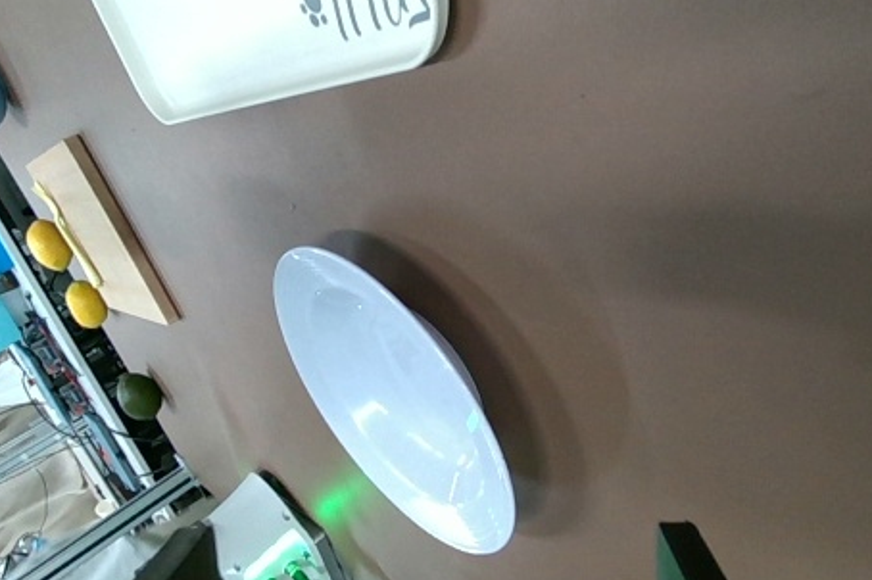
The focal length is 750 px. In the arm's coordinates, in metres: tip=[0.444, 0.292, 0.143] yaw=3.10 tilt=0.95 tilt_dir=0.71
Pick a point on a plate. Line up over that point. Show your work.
Plate: pixel (388, 385)
Where the gripper would land: (770, 245)
Offset right in the image ≈ -0.209 m
Offset up in the image ≈ -0.229 m
Image right, in the arm's axes = (cos(yaw), sin(yaw)) = (cos(3.10), sin(3.10)) = (-0.999, 0.042)
Image up, in the arm's axes = (-sin(yaw), cos(yaw)) = (-0.042, -0.999)
Move = offset right * image right + offset up * image up = -0.209 * (-0.999, 0.042) + (-0.229) * (-0.042, -0.999) = (0.218, 0.220) m
New position = tip + move = (0.444, 0.292) + (0.218, 0.220) = (0.662, 0.512) m
Length of the move = sqrt(0.218^2 + 0.220^2) = 0.310 m
Lined up already (within 0.02 m)? 0.310 >= 0.02, so no
